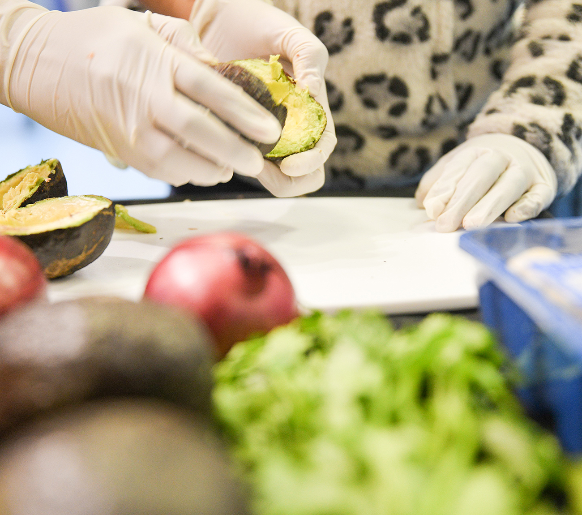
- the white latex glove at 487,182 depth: 53.8cm
